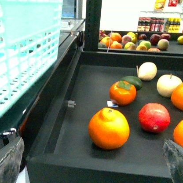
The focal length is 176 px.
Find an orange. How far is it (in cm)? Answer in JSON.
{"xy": [108, 127], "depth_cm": 39.1}
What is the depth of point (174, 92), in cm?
59.9
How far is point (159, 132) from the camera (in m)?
0.475
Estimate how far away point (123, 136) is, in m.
0.396
